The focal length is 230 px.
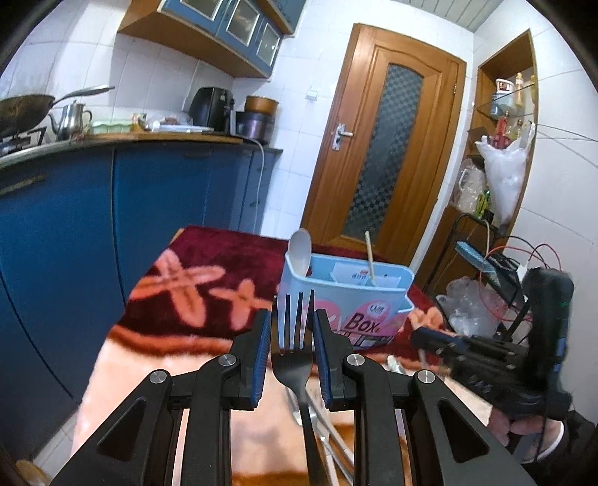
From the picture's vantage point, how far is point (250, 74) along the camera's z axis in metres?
1.24

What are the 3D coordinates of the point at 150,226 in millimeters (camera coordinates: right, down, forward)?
(-477, -98, 655)

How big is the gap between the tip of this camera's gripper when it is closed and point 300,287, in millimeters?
103

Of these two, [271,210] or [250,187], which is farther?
[271,210]

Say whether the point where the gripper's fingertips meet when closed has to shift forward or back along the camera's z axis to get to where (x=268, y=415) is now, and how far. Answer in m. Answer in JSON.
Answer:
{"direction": "forward", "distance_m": 0.053}

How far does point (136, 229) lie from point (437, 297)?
963mm

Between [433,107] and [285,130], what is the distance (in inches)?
41.50

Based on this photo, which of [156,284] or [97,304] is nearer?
[156,284]

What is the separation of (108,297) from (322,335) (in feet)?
2.47

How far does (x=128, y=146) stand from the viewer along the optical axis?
0.45 m

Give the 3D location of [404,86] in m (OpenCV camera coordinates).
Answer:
(0.726, -1.109, 1.078)

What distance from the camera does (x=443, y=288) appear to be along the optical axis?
0.81 meters

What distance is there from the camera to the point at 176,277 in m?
0.33

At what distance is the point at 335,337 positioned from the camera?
9.4cm

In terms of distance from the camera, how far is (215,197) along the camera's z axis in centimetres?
99.8

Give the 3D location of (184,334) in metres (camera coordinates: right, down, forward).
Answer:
(-0.131, 0.094, 0.243)

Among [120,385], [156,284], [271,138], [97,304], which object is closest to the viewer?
[120,385]

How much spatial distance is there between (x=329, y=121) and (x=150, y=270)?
1416 mm

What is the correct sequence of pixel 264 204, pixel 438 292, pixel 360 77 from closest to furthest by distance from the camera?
1. pixel 438 292
2. pixel 360 77
3. pixel 264 204

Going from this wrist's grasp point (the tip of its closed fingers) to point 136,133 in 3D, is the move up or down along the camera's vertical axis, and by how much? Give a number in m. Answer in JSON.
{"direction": "up", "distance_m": 0.347}

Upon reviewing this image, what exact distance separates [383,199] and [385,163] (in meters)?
0.25

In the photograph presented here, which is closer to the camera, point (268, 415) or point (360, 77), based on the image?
point (268, 415)

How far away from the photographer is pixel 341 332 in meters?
0.27

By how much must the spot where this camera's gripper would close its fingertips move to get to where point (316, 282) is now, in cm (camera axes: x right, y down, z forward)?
(2.3, -0.8, 10.0)

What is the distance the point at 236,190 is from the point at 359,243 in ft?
2.96

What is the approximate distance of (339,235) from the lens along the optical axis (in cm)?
157.6

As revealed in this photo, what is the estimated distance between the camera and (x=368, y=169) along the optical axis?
136.3 cm
